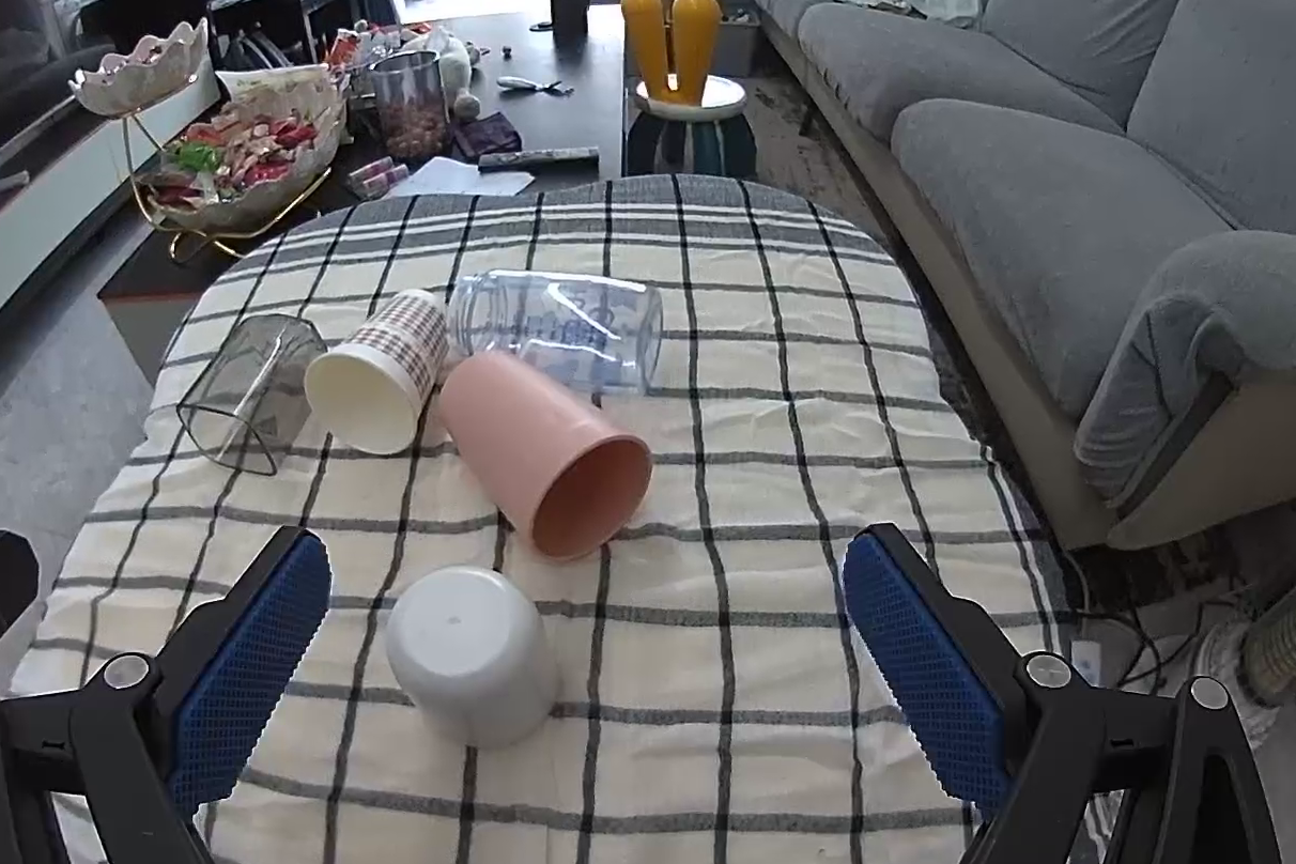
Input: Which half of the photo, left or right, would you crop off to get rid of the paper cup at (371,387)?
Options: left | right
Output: left
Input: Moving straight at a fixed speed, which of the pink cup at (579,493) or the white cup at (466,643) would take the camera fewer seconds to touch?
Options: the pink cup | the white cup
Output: the white cup
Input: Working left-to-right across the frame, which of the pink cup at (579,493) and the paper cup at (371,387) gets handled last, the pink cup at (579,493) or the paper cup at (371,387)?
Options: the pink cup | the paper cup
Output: the pink cup
